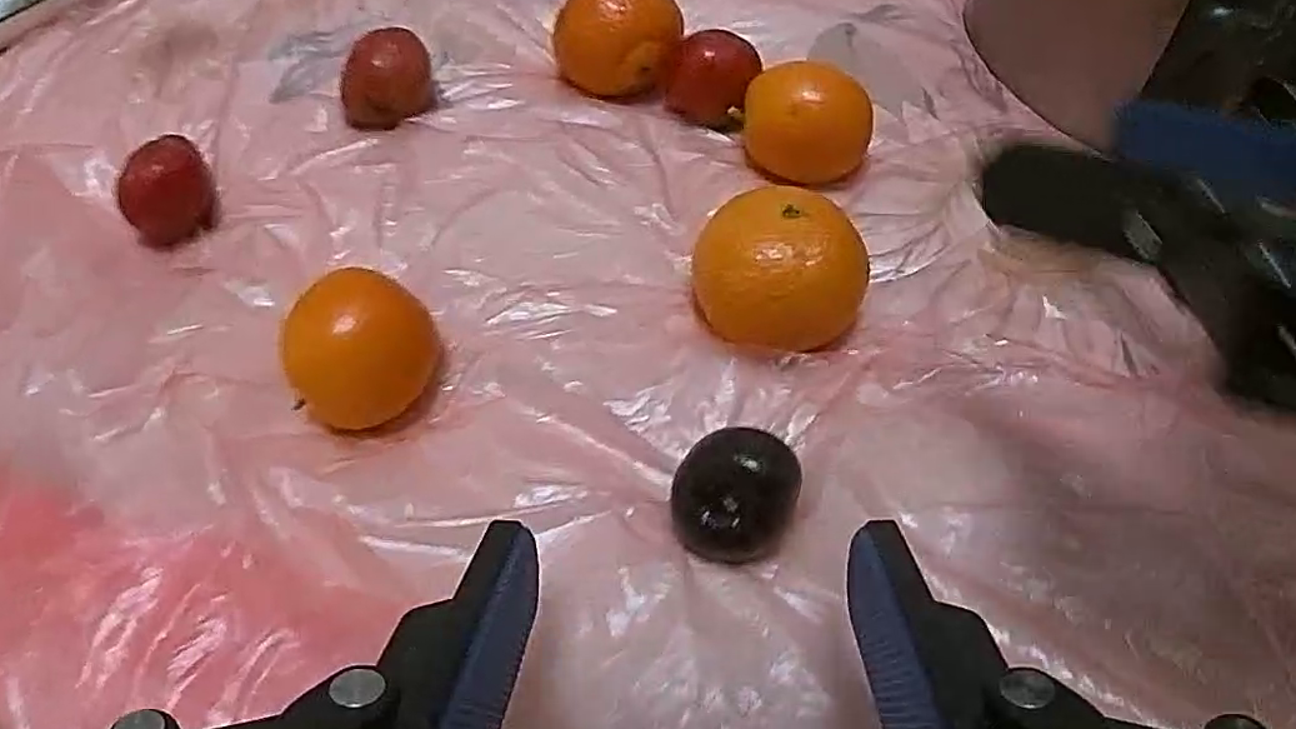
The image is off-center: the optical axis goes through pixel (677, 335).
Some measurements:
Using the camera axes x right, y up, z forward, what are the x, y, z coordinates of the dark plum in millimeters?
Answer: (10, -30, 149)
